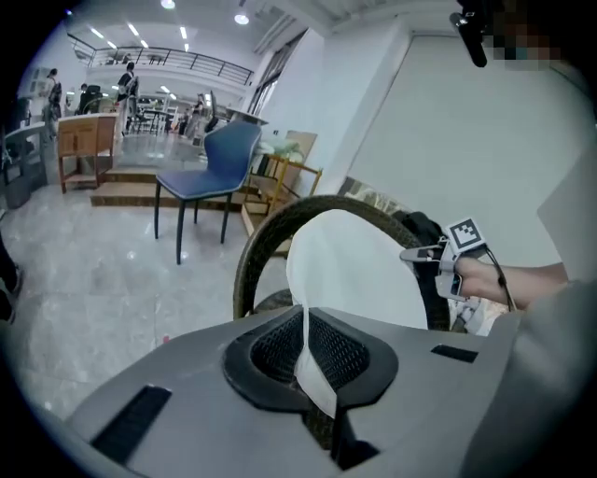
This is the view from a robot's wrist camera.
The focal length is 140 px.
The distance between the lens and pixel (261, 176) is 1.182 m.
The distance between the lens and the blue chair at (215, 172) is 0.799 m.
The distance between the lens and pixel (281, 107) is 1.624 m.
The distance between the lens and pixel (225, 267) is 0.786 m.
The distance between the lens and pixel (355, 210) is 0.398 m.
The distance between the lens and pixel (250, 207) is 1.280 m.
